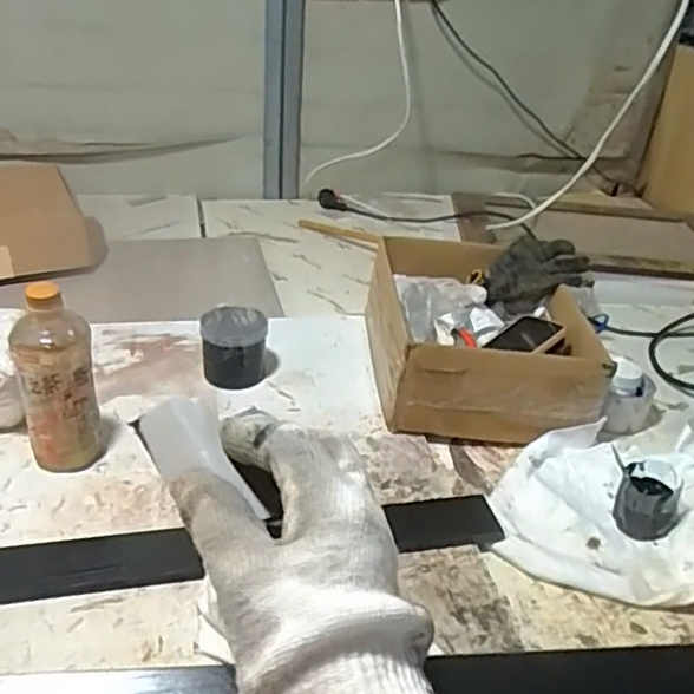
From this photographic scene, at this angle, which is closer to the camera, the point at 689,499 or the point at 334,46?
the point at 689,499

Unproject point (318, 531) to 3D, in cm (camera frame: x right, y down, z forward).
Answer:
(-1.1, 7.0, 26.9)

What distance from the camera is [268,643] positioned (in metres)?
0.249

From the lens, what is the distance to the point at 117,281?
1291 millimetres

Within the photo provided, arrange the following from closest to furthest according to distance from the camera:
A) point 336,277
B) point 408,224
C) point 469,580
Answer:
point 469,580 → point 336,277 → point 408,224

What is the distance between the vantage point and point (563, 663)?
13.04 inches

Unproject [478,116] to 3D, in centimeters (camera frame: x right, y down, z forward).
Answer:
(27.9, -49.0, 151.0)

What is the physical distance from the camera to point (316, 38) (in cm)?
133.0

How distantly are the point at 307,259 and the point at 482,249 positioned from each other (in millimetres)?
365

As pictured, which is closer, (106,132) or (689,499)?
(689,499)

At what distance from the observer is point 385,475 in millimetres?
774

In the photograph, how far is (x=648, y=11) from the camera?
57.31 inches

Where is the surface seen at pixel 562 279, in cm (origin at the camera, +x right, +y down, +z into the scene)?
(29.8, -9.4, 98.3)

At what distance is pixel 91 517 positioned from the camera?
69.4cm

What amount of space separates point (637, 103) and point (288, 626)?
62.79 inches

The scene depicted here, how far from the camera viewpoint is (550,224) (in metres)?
1.455

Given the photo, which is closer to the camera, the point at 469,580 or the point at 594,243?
the point at 469,580

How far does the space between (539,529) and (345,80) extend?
97.1 cm

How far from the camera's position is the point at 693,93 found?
1.489m

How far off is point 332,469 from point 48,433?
51.5 cm

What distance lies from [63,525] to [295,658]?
512 millimetres

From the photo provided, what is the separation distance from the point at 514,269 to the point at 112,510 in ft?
2.046

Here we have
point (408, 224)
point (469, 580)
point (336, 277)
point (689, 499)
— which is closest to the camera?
point (469, 580)
